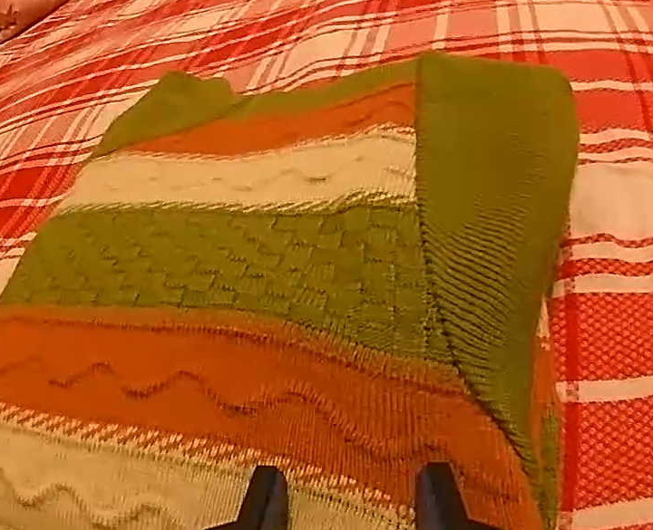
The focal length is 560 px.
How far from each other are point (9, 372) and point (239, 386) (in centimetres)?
8.7

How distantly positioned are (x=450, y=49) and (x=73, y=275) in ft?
0.771

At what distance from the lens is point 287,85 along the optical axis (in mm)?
330

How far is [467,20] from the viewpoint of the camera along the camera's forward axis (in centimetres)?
32.5

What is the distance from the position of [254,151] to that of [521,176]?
0.348ft

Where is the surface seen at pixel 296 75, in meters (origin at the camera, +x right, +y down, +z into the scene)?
(-0.019, -0.119, 0.335)

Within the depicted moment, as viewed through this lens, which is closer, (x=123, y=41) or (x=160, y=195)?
(x=160, y=195)

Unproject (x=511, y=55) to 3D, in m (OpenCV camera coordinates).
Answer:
(0.099, -0.117, 0.280)

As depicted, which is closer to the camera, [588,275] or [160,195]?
[588,275]

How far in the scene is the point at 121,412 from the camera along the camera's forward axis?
141 mm

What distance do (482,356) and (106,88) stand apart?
0.433 meters

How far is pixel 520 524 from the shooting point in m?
0.106

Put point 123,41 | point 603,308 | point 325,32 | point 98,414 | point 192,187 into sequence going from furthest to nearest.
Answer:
1. point 123,41
2. point 325,32
3. point 192,187
4. point 603,308
5. point 98,414

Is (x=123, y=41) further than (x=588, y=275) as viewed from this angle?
Yes

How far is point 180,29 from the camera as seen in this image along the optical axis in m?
0.505

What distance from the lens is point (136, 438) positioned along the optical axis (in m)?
0.135

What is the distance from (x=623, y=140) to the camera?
0.712ft

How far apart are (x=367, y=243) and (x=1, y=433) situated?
12.7 centimetres

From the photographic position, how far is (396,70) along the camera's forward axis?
9.20 inches

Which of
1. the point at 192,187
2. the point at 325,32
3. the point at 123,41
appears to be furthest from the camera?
the point at 123,41

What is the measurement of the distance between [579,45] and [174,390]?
0.276m

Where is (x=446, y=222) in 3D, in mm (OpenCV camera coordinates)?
(34, -13, 157)

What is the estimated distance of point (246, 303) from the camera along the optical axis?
157 millimetres
